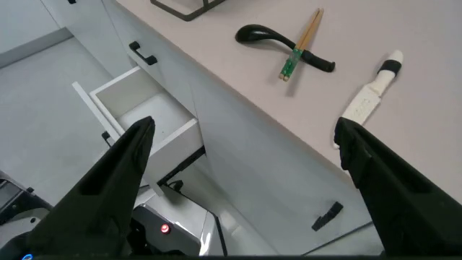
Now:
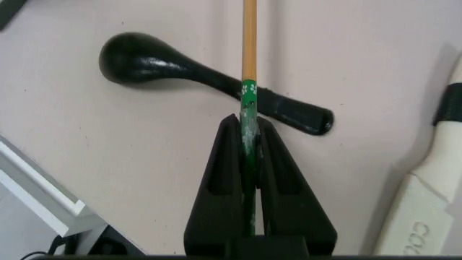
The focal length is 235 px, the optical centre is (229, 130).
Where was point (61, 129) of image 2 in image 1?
[213, 54]
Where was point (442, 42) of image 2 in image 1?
[385, 50]
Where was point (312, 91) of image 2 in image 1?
[325, 57]
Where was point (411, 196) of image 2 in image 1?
[364, 90]
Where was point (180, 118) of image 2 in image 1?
[266, 58]
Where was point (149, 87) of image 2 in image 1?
[254, 46]
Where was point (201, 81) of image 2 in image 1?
[280, 42]
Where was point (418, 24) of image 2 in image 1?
[375, 43]
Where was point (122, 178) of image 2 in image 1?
[237, 73]
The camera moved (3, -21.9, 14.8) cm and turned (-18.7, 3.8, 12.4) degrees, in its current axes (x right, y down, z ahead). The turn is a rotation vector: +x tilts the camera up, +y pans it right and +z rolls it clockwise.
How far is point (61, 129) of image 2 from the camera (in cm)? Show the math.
Match in image 1: (213, 54)
Lens distortion: small
Without the rotation = (213, 54) rotated by (18.7, -3.8, -12.4) degrees = (164, -37)
Disparity in y = -37 − 129 = -166 px
Pixels from centre = -37 − 130 = -167 px
Depth = (focal length × move down − pixels from centre × move ahead) / disparity = (235 × (-21.9) − (-167) × 14.8) / (-166) = (-5146.5 − (-2471.6)) / (-166) = -2674.9 / (-166) = 16.1 cm
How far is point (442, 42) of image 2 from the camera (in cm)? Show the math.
Match in image 1: (385, 50)
Lens distortion: too large to triangulate
Depth by eye ≈ 15.6 cm
